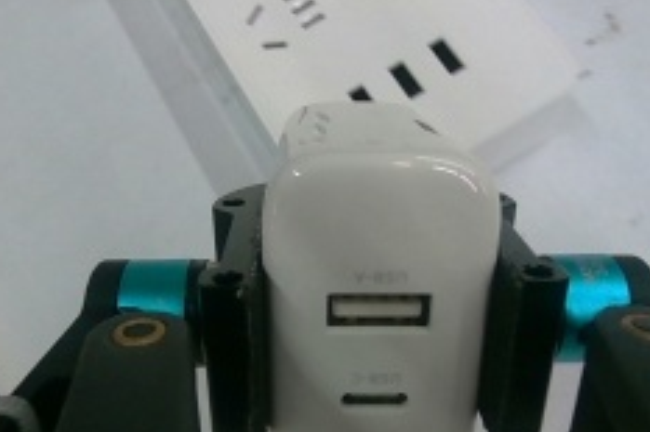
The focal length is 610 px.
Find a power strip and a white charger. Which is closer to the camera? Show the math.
Power strip: pixel (355, 15), depth ≈ 18.7 cm
White charger: pixel (380, 218), depth ≈ 8.5 cm
Compare the depths: 8.5 < 18.7
Answer: white charger
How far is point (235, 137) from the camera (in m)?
0.216
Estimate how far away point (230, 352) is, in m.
0.085
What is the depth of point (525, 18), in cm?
17.7
